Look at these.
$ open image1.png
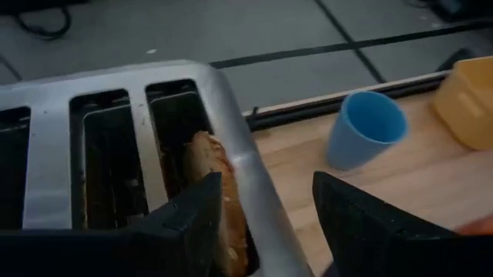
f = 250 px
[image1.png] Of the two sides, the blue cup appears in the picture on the right.
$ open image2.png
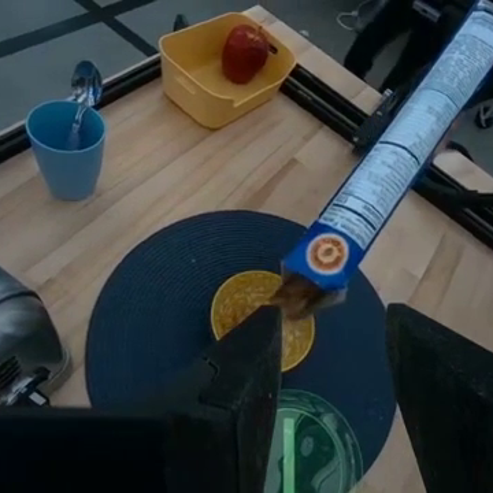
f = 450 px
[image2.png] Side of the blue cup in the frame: left.
